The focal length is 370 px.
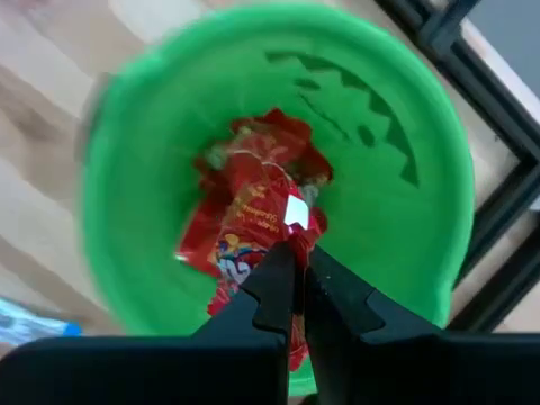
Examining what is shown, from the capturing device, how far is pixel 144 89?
0.452 feet

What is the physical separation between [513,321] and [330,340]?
1.088 ft

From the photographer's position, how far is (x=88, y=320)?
0.282 metres

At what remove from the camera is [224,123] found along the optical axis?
253 mm

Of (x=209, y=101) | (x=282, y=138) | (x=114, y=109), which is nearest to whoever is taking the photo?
(x=114, y=109)

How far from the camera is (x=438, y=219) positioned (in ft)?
0.572

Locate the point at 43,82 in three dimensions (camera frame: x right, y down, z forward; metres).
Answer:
(-0.160, -0.085, 0.255)

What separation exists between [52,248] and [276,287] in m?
0.257

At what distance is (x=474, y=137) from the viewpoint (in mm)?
295

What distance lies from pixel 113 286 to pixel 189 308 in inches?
2.01

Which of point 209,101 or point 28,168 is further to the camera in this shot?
point 28,168

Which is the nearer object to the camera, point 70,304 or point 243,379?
point 243,379

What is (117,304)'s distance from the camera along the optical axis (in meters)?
0.149

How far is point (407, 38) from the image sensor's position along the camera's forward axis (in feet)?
0.910

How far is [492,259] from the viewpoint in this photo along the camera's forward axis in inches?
12.34

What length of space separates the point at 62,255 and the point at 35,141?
86mm

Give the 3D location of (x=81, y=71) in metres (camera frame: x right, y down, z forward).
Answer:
(-0.134, -0.093, 0.257)

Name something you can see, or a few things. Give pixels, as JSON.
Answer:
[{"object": "red candy packet", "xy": [253, 219]}]
